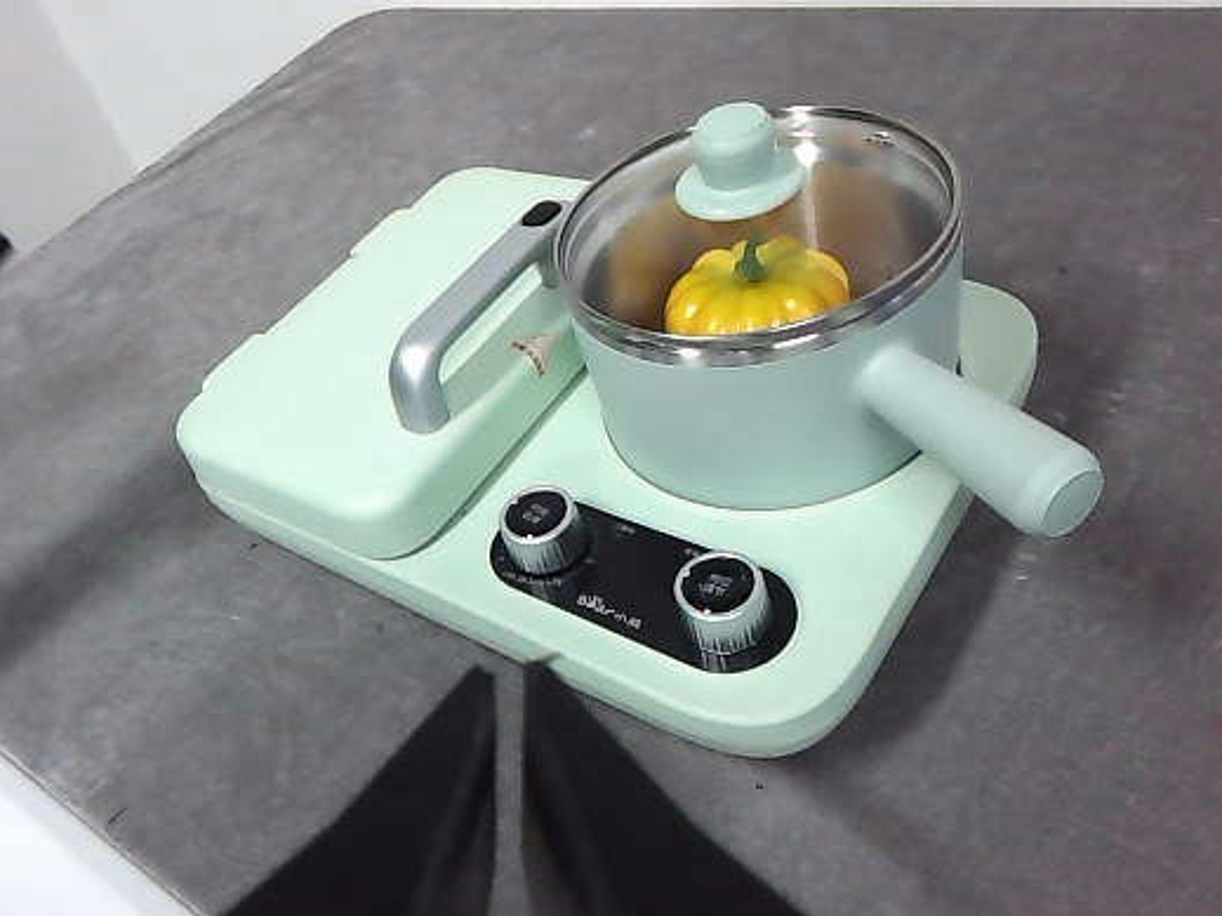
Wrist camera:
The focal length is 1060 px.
> Leave the leftmost of the two items and take the other. Which one gets taken, the chrome handle near x=523, y=248 or the yellow pumpkin near x=749, y=286?
the yellow pumpkin
> If you stuck a marker halfway between the yellow pumpkin near x=749, y=286 and the chrome handle near x=523, y=248, which side of the marker would the yellow pumpkin near x=749, y=286 be on, right or left?
right
